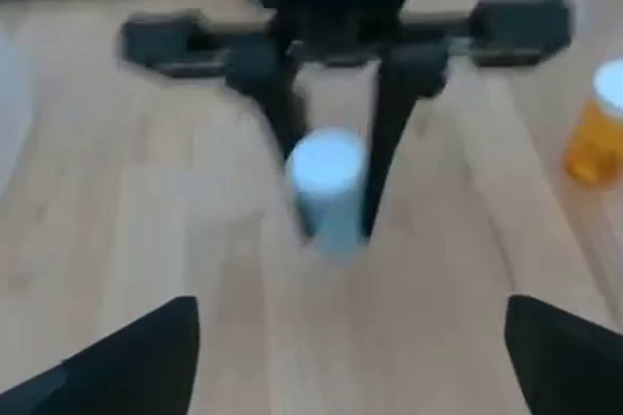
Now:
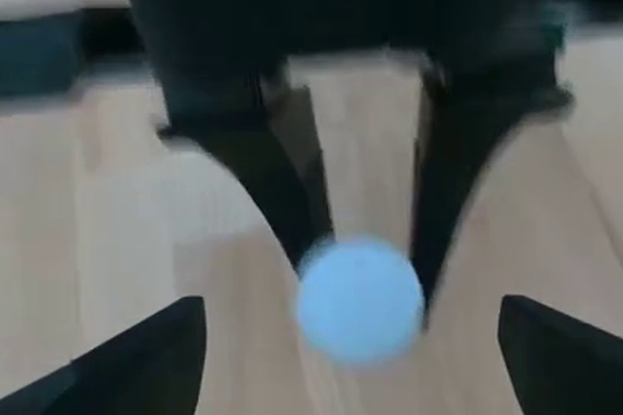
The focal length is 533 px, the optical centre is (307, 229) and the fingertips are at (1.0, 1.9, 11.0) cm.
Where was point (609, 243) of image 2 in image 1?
[504, 268]
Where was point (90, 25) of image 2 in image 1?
[191, 33]
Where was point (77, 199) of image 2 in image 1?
[124, 184]
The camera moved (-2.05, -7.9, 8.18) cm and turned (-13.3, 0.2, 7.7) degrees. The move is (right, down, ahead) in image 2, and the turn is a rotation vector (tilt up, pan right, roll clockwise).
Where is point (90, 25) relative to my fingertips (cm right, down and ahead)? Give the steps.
In image 1: (191, 33)
Lens distortion: small
With the camera's turn undone = (191, 33) rotated by (13.3, -0.2, -7.7) degrees = (138, -103)
Disparity in y = -103 − 25 = -128 px
Pixels from centre = -103 − 229 = -332 px
Depth = (focal length × move down − pixels from centre × move ahead) / disparity = (533 × (-7.9) − (-332) × 8.18) / (-128) = (-4210.7 − (-2715.76)) / (-128) = -1494.94 / (-128) = 11.7 cm
Right of the camera = (x − centre x) × depth / focal length = (90 − 307) × 11.7 / 533 = -4.8 cm
Down from the camera = (y − centre y) × depth / focal length = (25 − 229) × 11.7 / 533 = -4.5 cm
Offset = (right, down, depth) − fingertips = (-4.8, -4.5, 11.7) − (1.0, 1.9, 11.0) = (-5.8, -6.4, 0.7) cm
Between the fingers? no
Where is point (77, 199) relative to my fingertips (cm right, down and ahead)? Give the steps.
In image 1: (124, 184)
Lens distortion: small
With the camera's turn undone = (124, 184) rotated by (13.3, -0.2, -7.7) degrees = (101, 82)
Disparity in y = 82 − 199 = -117 px
Pixels from centre = 82 − 229 = -147 px
Depth = (focal length × move down − pixels from centre × move ahead) / disparity = (533 × (-7.9) − (-147) × 8.18) / (-117) = (-4210.7 − (-1202.46)) / (-117) = -3008.24 / (-117) = 25.7 cm
Right of the camera = (x − centre x) × depth / focal length = (77 − 307) × 25.7 / 533 = -11.1 cm
Down from the camera = (y − centre y) × depth / focal length = (199 − 229) × 25.7 / 533 = -1.4 cm
Offset = (right, down, depth) − fingertips = (-11.1, -1.4, 25.7) − (1.0, 1.9, 11.0) = (-12.1, -3.3, 14.7) cm
Between the fingers? no
